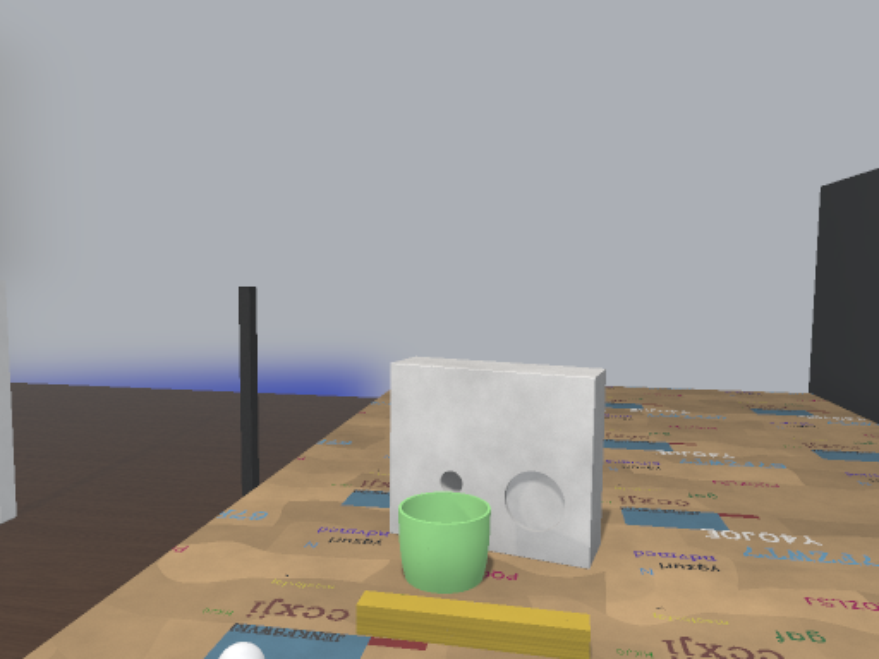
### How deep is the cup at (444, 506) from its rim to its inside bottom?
4.5 cm

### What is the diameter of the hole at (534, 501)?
4.5 cm

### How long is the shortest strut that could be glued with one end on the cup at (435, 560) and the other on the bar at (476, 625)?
3.6 cm

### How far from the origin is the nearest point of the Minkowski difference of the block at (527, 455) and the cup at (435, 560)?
1.8 cm

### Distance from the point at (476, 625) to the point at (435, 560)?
6.4 cm

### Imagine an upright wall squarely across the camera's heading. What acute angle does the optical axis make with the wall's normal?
5°

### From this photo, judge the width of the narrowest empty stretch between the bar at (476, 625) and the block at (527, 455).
9.6 cm

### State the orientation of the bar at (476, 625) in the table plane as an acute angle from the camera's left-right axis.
11°

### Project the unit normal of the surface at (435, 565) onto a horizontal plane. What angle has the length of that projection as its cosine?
6°

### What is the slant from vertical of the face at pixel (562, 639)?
0°

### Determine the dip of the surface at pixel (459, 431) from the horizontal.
90°

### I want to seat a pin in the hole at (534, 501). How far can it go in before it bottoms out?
0.5 cm

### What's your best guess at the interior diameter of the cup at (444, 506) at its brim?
5.8 cm

